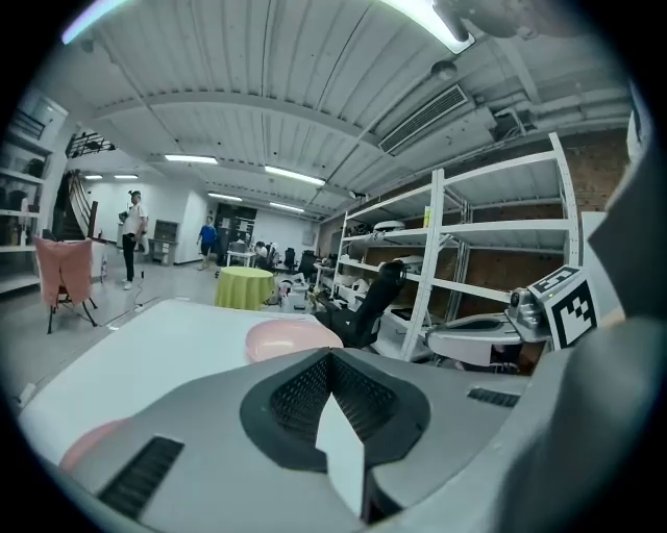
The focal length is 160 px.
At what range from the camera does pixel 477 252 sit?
127.9 centimetres

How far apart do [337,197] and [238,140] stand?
307.7 cm

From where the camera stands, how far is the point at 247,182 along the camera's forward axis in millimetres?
4244

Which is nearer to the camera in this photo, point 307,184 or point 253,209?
point 307,184

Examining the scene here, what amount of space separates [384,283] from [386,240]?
113.9 cm

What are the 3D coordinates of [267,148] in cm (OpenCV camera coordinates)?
(-127.3, -229.3, 250.6)

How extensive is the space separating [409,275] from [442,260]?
720 millimetres

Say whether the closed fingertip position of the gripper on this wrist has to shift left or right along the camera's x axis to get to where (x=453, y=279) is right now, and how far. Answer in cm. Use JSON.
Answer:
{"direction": "right", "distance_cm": 128.0}

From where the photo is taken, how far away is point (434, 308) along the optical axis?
1662 mm

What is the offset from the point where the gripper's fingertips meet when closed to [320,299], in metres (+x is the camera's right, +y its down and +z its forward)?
(-0.126, 0.259, 1.347)

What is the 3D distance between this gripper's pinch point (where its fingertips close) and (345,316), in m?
1.592

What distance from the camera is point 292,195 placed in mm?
5048

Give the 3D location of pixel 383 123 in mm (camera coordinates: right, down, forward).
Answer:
(656, -1882, 1594)

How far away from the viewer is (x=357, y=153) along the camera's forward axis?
2383 millimetres

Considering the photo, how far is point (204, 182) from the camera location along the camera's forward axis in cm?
413.2

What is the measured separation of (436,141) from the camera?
1.304 m

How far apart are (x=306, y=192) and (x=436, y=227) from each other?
4.297 metres

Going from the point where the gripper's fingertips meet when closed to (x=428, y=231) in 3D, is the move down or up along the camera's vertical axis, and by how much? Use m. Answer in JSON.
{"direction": "up", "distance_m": 0.349}

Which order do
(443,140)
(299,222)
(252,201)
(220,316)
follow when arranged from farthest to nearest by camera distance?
(299,222), (252,201), (443,140), (220,316)

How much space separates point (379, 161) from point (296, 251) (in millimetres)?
4372

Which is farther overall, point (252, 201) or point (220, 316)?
point (252, 201)

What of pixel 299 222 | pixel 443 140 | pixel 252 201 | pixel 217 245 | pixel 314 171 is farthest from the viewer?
pixel 299 222

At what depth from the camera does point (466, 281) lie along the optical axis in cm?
136.5

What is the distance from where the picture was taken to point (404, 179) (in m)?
2.288

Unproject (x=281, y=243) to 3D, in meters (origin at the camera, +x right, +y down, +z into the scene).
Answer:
(-1.932, -0.876, 5.765)

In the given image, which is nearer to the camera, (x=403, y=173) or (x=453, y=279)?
(x=453, y=279)

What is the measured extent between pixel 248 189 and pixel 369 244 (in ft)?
15.441
